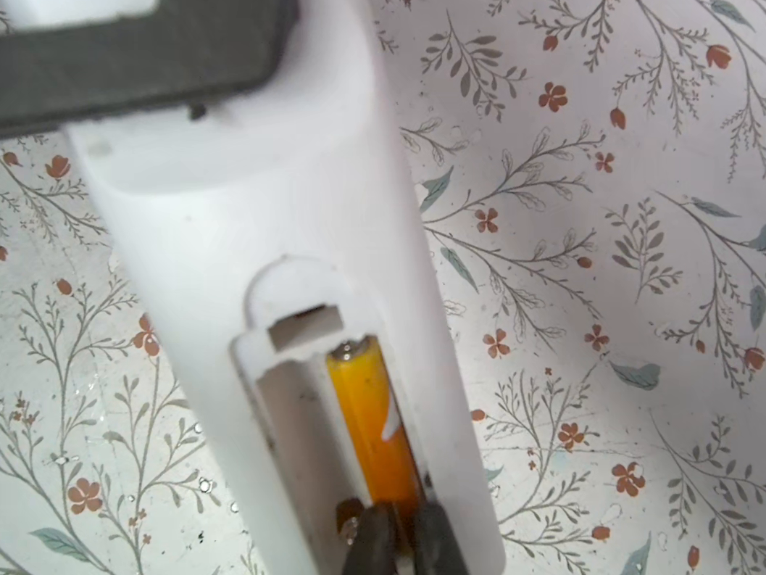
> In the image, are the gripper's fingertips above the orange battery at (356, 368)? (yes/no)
No.
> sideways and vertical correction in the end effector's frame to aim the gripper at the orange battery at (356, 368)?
8mm to the left and 33mm up.
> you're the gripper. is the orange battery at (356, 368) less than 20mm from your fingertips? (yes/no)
No.
